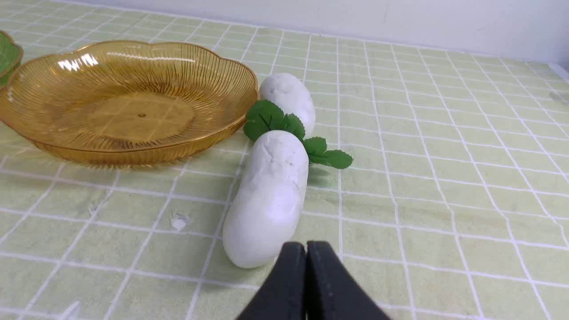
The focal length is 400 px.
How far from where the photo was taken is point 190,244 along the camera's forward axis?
0.305m

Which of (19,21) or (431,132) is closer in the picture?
(431,132)

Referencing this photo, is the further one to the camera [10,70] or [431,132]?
[431,132]

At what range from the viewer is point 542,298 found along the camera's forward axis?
0.975ft

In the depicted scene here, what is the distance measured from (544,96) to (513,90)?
0.150 ft

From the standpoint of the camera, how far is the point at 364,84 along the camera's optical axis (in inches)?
23.01

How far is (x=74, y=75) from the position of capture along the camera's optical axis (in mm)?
454

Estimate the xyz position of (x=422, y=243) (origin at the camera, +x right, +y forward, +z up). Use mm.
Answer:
(105, 330, -62)

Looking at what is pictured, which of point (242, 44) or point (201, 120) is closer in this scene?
point (201, 120)

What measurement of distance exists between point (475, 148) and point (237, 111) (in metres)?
0.275

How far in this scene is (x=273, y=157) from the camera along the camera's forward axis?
0.305 meters

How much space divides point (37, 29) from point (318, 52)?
432 millimetres

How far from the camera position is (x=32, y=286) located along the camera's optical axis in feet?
0.863

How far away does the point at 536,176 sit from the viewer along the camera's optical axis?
0.433 m

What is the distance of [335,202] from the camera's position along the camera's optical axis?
0.361 metres

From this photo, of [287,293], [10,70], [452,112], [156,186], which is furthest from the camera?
[452,112]

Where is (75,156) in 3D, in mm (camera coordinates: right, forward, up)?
(-181, 336, 9)

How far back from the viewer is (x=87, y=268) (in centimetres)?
27.9

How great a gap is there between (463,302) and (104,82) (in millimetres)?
436

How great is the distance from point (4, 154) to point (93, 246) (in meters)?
0.153

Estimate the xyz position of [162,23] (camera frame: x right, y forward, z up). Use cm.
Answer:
(-22.3, 68.9, 24.4)

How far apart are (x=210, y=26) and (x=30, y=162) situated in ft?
1.396

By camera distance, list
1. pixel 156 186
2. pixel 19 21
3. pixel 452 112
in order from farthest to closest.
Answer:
pixel 19 21
pixel 452 112
pixel 156 186
